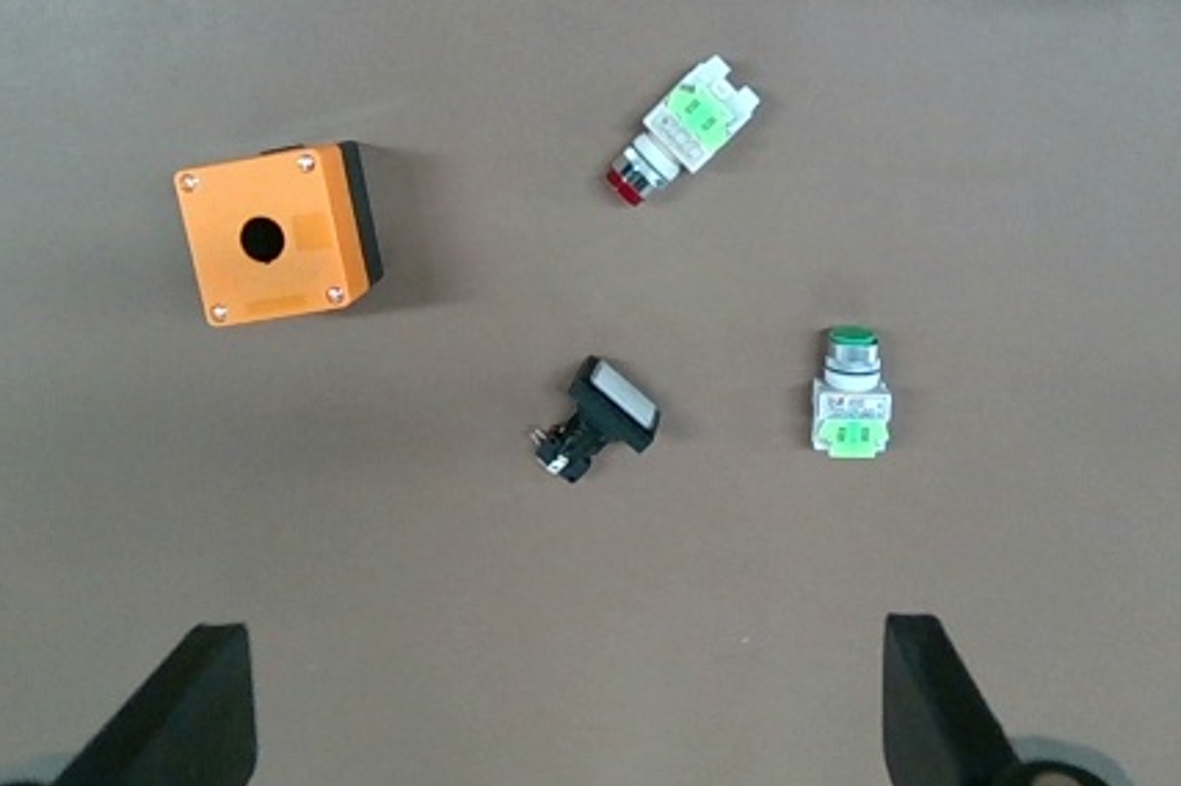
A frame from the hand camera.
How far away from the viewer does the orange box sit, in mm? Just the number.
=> 514
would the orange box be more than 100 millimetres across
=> no
